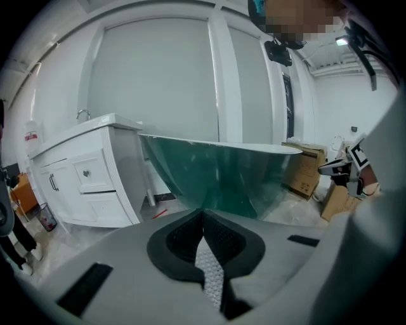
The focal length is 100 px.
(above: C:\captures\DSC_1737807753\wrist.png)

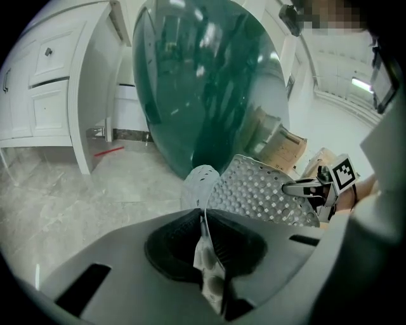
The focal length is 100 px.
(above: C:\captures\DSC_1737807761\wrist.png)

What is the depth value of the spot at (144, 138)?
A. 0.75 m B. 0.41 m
A. 0.75 m
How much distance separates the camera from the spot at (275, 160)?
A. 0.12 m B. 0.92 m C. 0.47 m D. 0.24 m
B. 0.92 m
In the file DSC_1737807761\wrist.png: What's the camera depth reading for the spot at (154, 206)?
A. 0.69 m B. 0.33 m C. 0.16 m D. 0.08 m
B. 0.33 m
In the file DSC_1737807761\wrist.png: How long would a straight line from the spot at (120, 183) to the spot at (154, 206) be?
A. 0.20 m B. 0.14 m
A. 0.20 m
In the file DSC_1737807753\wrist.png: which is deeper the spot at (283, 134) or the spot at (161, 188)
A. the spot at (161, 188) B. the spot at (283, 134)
B. the spot at (283, 134)
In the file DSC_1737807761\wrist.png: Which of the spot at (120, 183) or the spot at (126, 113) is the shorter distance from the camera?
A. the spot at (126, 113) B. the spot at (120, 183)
B. the spot at (120, 183)
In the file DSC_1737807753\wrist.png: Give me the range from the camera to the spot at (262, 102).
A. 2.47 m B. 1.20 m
B. 1.20 m
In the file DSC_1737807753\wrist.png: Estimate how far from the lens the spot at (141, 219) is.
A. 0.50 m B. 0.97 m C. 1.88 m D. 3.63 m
A. 0.50 m
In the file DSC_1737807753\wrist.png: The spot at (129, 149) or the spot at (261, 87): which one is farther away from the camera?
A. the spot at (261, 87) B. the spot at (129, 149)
A. the spot at (261, 87)
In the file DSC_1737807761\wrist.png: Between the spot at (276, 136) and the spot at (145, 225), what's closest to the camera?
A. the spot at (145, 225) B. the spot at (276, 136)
A. the spot at (145, 225)
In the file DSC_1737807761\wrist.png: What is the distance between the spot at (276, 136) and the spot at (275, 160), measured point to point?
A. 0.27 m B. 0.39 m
A. 0.27 m
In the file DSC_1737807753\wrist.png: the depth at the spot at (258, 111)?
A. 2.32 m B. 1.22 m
B. 1.22 m
